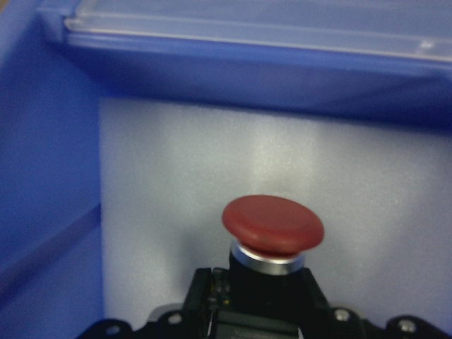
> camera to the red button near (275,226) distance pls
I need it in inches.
5.2
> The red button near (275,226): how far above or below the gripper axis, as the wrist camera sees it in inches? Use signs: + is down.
-1.5
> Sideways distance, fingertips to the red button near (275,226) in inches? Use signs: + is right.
+0.3
